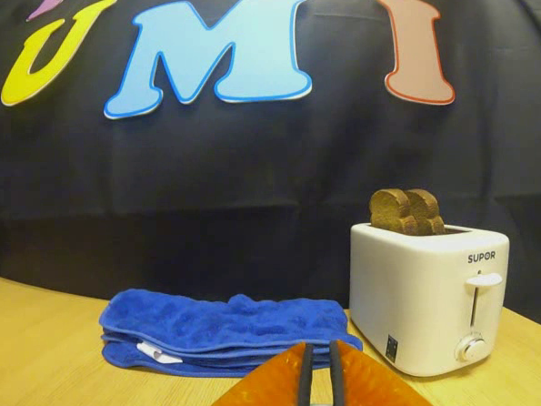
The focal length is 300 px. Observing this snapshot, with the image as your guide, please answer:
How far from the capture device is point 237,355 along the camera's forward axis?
0.258m

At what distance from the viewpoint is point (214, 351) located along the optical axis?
10.61 inches

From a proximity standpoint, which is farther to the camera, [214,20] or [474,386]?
[214,20]

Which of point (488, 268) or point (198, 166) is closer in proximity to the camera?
point (488, 268)

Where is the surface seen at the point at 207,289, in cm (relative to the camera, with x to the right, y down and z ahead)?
(-10.5, 15.6, 44.2)

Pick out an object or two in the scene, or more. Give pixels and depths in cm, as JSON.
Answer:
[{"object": "folded blue towel", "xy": [225, 330], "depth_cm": 30.6}, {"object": "white toaster", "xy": [430, 299], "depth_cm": 20.4}]

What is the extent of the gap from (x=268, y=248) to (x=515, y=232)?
1.501 feet

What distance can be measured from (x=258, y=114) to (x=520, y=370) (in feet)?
1.690

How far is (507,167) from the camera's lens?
1.346ft

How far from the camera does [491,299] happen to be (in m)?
0.196

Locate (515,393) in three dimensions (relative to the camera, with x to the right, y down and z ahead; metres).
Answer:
(0.215, 0.197, 0.134)

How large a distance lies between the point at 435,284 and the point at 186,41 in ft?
1.788

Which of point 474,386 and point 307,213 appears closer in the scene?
point 474,386

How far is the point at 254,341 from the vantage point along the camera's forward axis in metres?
0.279

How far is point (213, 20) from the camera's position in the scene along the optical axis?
43.0cm

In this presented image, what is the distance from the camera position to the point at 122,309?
1.107 ft

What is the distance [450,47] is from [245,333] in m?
0.687

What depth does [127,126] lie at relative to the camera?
0.428 meters
